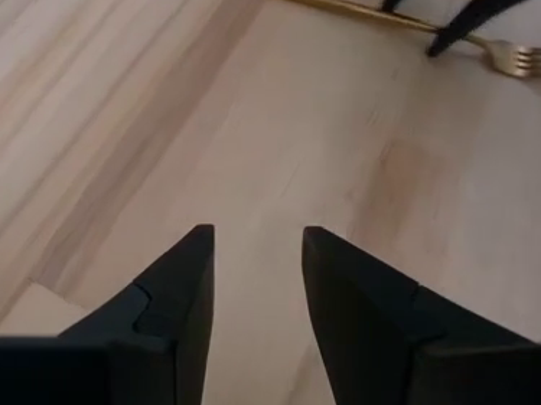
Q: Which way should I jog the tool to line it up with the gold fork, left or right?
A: right
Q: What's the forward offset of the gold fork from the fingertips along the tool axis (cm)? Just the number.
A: 20
